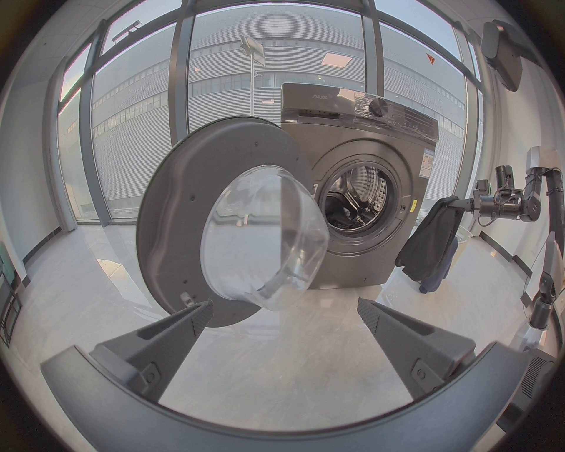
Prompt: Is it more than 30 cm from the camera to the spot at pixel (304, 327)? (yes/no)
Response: Yes

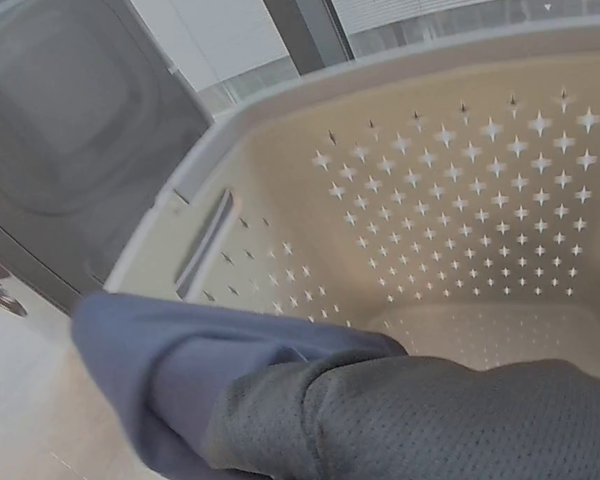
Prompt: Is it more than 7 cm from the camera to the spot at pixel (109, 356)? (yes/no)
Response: Yes

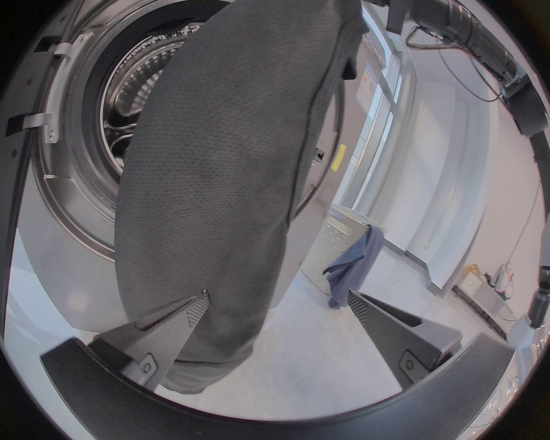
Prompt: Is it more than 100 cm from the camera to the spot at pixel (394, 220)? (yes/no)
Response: Yes

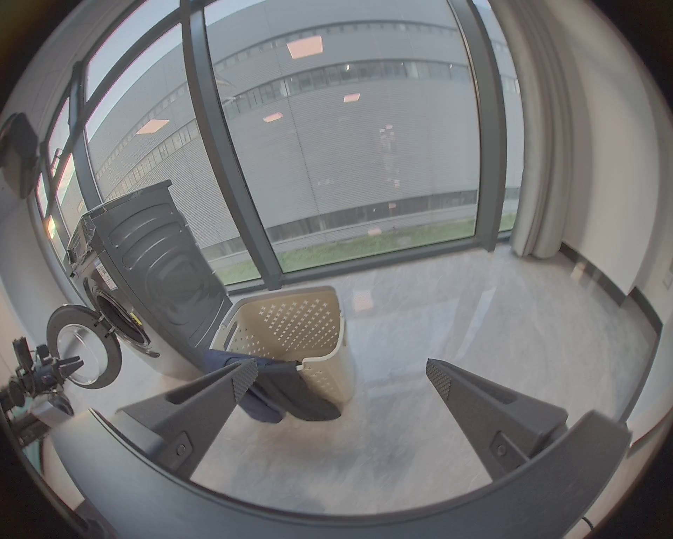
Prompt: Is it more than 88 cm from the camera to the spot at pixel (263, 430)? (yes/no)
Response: No

